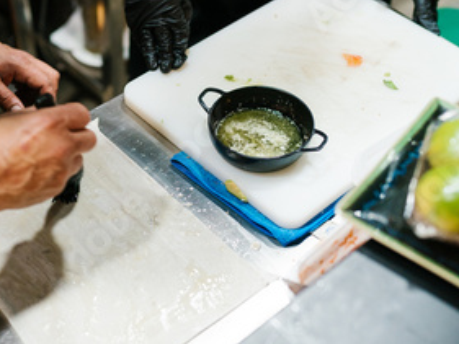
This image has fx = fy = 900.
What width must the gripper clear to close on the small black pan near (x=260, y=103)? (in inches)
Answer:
3.9in.
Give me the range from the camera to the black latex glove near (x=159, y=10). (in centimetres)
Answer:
111.9cm.
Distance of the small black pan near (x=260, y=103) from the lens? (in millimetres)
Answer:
1044mm.
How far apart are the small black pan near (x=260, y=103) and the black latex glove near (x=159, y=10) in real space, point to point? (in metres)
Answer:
0.186m.
